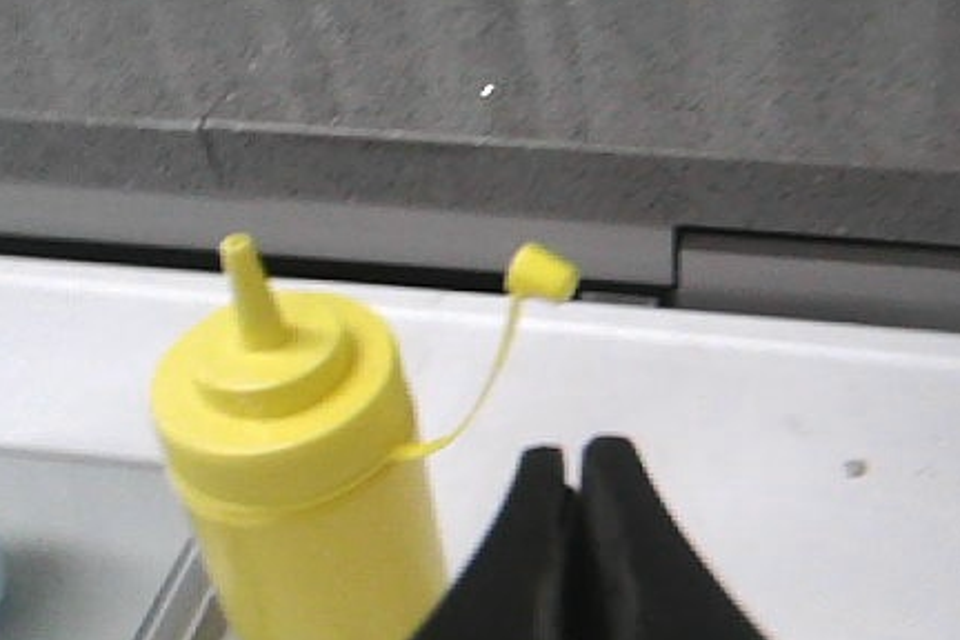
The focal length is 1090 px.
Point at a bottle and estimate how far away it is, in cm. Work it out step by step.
Pixel: (305, 507)
Edges: (152, 384), (433, 506)
Size in pixels = √((433 - 152)² + (506 - 384)²) = 306 px
Physical size ≈ 7.9 cm
Depth = focal length × physical size / size in pixels = 1090 × 7.9 / 306 = 28.1 cm
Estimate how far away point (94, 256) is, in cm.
60.9
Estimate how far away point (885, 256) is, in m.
0.515
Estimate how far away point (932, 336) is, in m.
0.510
